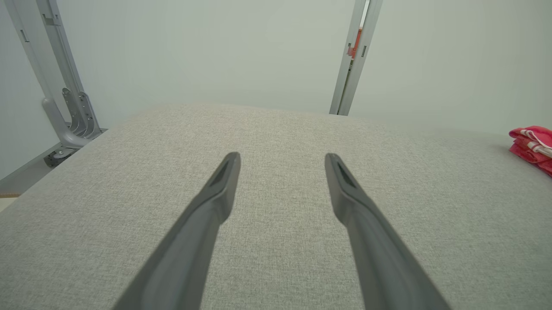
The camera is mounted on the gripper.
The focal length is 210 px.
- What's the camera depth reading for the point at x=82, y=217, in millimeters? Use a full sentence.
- The camera depth at the point at x=82, y=217 is 212 millimetres.
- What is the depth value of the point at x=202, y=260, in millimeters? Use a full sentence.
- The depth of the point at x=202, y=260 is 65 millimetres.
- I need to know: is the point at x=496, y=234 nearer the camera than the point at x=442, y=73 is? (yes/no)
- yes
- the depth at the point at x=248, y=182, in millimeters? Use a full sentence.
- The distance between the lens and the point at x=248, y=182 is 269 millimetres.
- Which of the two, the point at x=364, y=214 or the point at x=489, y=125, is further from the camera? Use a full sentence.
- When the point at x=364, y=214 and the point at x=489, y=125 are compared by camera distance, the farther is the point at x=489, y=125.
